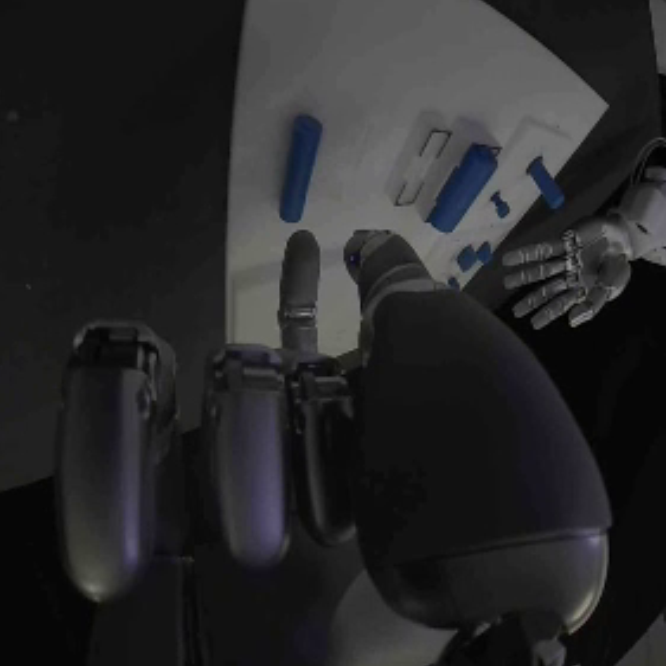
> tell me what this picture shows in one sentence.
a dim view from a robot's wrist shows its dark fingers reaching over a white surface with several blue pieces on it, with another robotic hand off to the right.
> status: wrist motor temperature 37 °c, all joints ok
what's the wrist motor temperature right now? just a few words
37 °c
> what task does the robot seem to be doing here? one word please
assembly
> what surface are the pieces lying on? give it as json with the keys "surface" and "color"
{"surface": "table", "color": "white"}
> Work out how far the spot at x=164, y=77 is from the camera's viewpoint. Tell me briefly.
Approximately 9.9 centimetres.
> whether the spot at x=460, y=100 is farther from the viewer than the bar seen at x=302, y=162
yes
